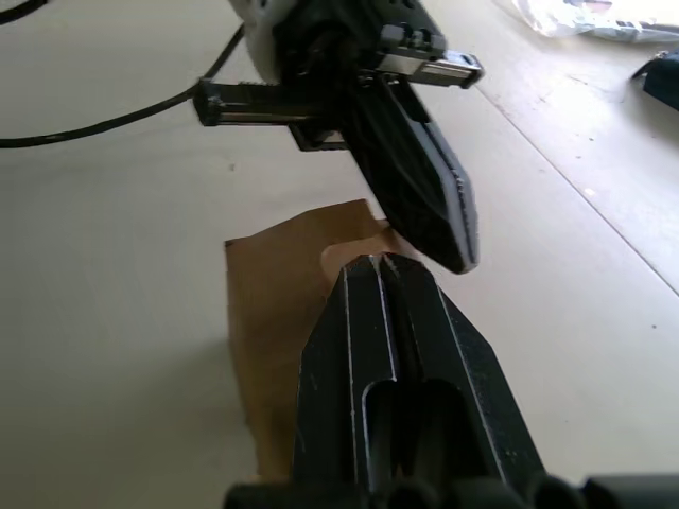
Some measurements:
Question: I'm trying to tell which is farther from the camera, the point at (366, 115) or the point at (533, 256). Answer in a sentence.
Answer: Of the point at (366, 115) and the point at (533, 256), the camera is farther from the point at (533, 256).

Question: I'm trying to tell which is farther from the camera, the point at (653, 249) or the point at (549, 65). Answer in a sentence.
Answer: Of the point at (653, 249) and the point at (549, 65), the camera is farther from the point at (549, 65).

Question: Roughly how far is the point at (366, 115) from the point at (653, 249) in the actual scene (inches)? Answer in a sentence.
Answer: Going straight from the point at (366, 115) to the point at (653, 249) covers 8.7 inches.

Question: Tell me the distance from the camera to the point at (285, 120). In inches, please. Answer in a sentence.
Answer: Looking through the camera, the point at (285, 120) is about 5.6 inches away.

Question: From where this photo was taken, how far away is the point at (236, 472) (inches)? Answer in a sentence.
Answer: The point at (236, 472) lies at roughly 5.9 inches from the camera.

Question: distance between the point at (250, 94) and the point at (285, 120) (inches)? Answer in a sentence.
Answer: A straight line from the point at (250, 94) to the point at (285, 120) would be 0.6 inches long.

